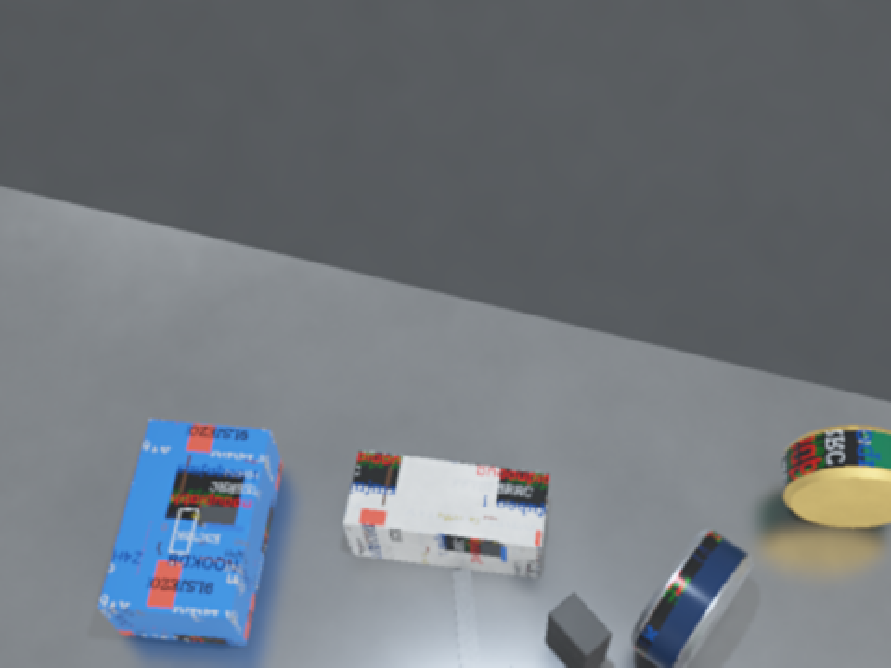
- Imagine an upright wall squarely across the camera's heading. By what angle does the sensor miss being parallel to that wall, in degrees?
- 59°.
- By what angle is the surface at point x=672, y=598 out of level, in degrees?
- 27°.
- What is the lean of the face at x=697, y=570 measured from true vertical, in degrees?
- 88°.
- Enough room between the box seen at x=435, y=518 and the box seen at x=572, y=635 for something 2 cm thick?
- Yes.
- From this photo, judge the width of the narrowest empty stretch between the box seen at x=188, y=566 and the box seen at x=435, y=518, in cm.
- 6 cm.
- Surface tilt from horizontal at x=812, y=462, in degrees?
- 49°.
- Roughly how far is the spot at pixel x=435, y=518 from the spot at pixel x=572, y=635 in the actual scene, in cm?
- 11 cm.
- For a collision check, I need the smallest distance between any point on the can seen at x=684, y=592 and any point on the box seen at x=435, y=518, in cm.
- 7 cm.
